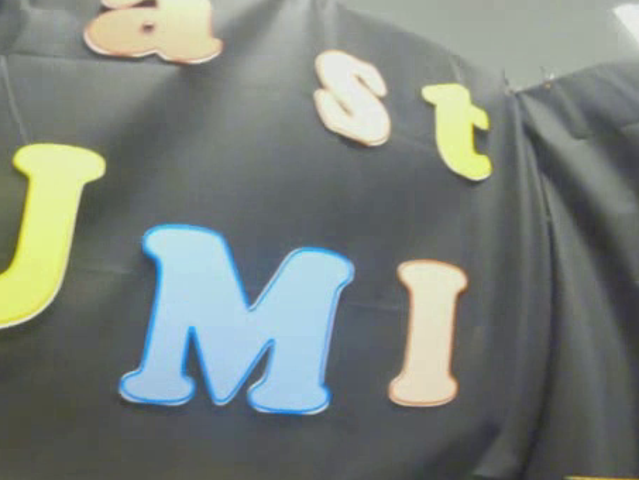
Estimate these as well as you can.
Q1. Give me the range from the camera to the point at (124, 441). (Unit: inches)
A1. That's 24.0 in.

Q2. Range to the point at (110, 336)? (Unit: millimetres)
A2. The depth is 626 mm.

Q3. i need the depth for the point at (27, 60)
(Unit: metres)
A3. I'd say 0.662 m.

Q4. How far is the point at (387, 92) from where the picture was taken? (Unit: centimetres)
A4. 108.9 cm, roughly.

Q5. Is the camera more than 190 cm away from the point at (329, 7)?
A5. No

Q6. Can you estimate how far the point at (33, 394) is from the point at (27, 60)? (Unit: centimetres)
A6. Best guess: 70.0 cm.

